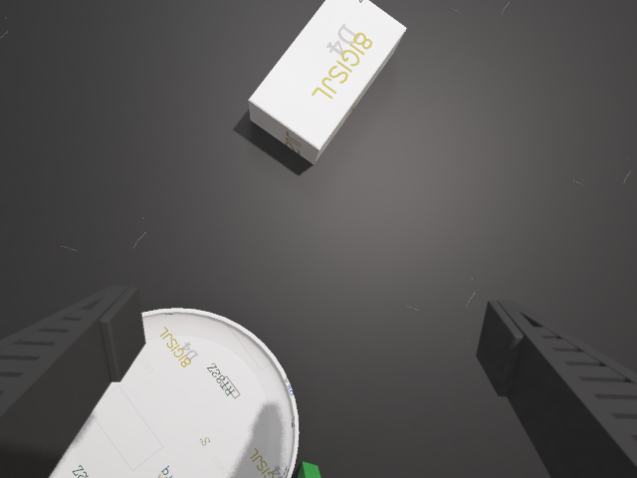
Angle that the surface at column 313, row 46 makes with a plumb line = 90°
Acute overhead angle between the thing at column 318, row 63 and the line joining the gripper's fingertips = 58°
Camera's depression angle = 80°
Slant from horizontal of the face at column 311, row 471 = 90°
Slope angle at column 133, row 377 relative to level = 0°
